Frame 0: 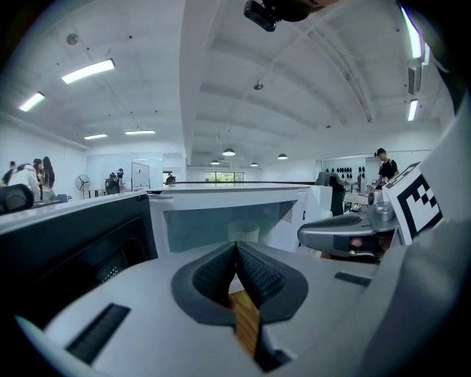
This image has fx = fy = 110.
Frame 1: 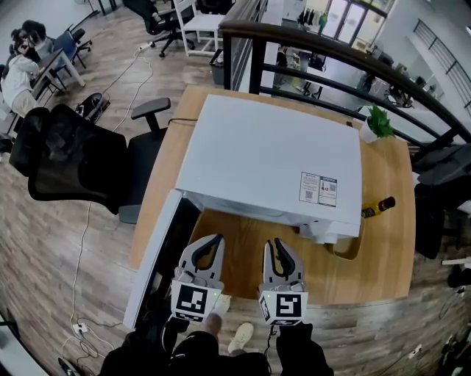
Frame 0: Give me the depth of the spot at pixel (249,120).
Looks like 4.64 m.

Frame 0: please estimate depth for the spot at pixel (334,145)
The spot at pixel (334,145) sits about 4.87 m away.

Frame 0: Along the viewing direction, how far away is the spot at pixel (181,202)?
Roughly 0.15 m.

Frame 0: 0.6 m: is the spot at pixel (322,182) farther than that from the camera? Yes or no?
yes

